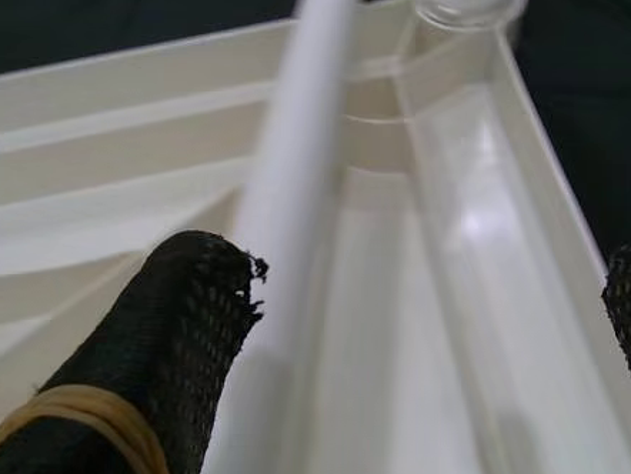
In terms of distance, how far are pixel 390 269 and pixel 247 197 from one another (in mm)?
72

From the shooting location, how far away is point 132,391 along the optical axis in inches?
2.47

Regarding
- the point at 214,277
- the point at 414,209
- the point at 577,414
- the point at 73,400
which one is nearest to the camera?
the point at 73,400

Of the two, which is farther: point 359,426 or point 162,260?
point 359,426

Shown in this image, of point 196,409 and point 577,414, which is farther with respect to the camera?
point 577,414

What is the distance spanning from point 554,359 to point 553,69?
0.143 meters

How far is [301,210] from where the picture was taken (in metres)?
0.169

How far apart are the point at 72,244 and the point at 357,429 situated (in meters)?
0.148

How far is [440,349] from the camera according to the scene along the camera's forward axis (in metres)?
0.198

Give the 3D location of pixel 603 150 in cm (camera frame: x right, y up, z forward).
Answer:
(12.0, 3.6, 22.8)

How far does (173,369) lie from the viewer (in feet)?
0.228

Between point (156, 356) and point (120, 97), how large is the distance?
0.757 ft

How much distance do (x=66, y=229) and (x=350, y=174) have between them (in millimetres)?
127

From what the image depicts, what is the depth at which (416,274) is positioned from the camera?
0.710ft

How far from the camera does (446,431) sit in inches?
7.15

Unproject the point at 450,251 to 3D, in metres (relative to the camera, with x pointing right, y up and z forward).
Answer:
(0.051, -0.006, 0.212)

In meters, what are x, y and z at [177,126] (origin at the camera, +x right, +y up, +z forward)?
(-0.061, 0.050, 0.267)

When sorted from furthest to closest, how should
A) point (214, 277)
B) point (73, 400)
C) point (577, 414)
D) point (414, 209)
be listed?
point (414, 209) → point (577, 414) → point (214, 277) → point (73, 400)

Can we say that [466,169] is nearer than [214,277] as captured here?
No

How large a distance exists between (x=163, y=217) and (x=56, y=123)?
0.078 meters

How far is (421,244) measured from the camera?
0.223 meters

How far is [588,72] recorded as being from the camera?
25.2 cm

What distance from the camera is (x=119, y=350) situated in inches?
2.67
